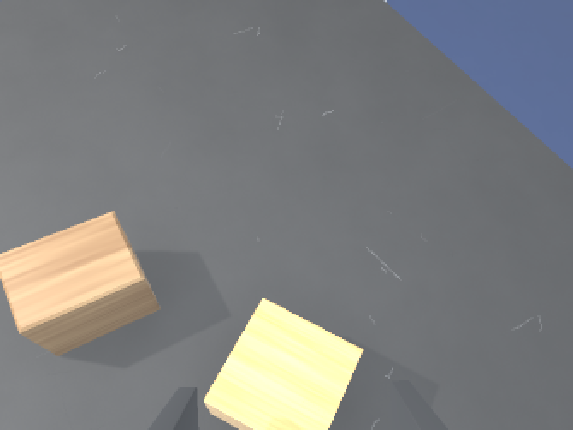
Q: vertical distance from gripper axis to the block at pixel [76, 285] (end-effector frame) in mm? No need to be exact.
A: 35 mm up
Q: Gripper needs to go left or right to reach the block at pixel [76, 285]?
A: left
Q: how far do I still have to push forward to be even with the block at pixel [284, 381]
Measure in mm. No need to be exact.
A: 37 mm
Q: The gripper should point straight at the point at [507, 271]. How far must it move in each in-plane direction in mm? No need to be exact.
A: 137 mm right and 30 mm up
Q: right of the claw: the point at [195, 235]? Yes or no?
A: no
Q: In the eye-in-hand camera, how far vertically is the point at [195, 235] from the gripper's approach line in mm? No need to be exact.
A: 54 mm up
Q: How far forward is the block at pixel [76, 285], measured from the fingertips along where the gripper points in mm? No need to be exact.
A: 53 mm
Q: How far sideways must you move the gripper to be aligned with the block at pixel [284, 381] in mm? No need to be exact.
A: 4 mm left
